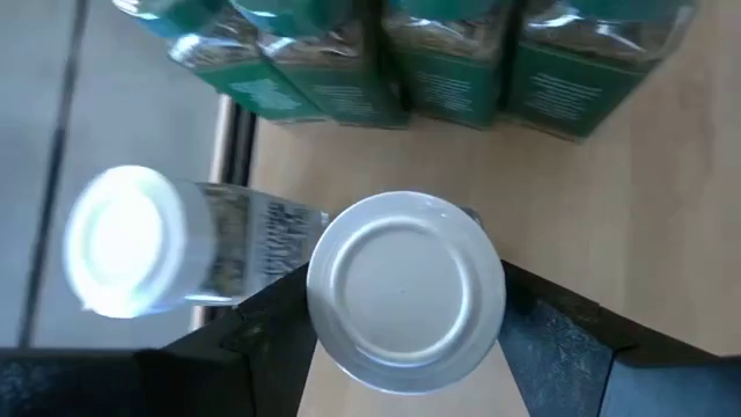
Q1. If I wanted my jaws lined up with the white-lidded jar at x=174, y=242, how far would I slide sideways?
A1. 6.2 cm left, roughly.

Q2. How far is the fingertip position from the white lid at x=405, y=283?
A2. It's 2.9 cm.

